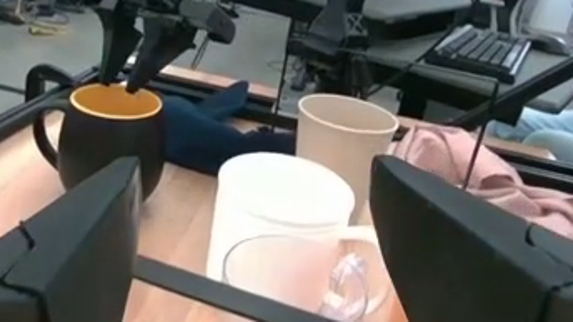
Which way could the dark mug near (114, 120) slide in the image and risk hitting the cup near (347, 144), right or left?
right
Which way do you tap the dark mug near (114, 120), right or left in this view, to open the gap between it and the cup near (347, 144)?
left
